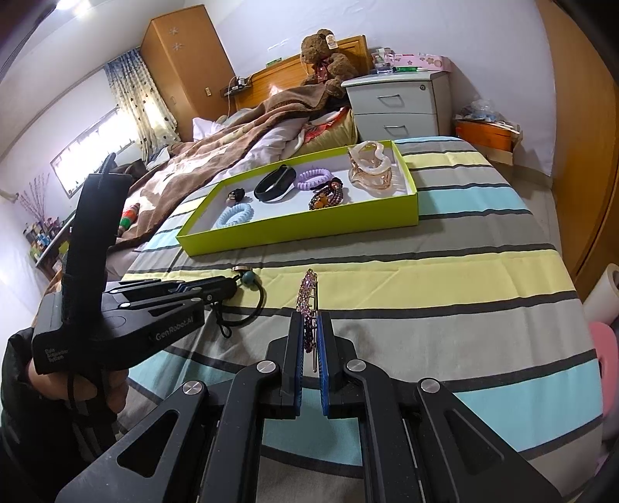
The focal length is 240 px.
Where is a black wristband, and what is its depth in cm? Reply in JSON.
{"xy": [280, 184], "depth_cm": 29.8}
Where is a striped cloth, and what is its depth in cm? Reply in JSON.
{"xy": [467, 299], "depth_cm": 13.6}
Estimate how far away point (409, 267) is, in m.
0.17
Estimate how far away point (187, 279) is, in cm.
25.5
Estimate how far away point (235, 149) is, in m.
0.91
